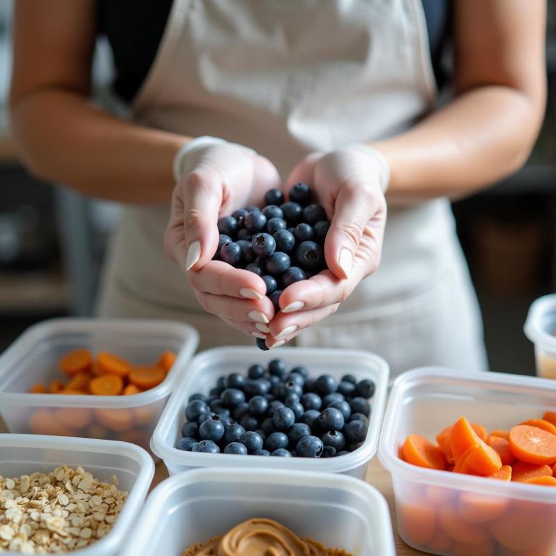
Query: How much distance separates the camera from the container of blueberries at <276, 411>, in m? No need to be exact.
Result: 0.69
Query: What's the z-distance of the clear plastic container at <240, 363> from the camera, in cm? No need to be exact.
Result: 77
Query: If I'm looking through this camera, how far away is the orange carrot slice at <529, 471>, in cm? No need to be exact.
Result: 64
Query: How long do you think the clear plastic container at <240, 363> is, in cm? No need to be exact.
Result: 15
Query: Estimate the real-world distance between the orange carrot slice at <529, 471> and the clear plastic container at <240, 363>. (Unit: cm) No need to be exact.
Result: 23
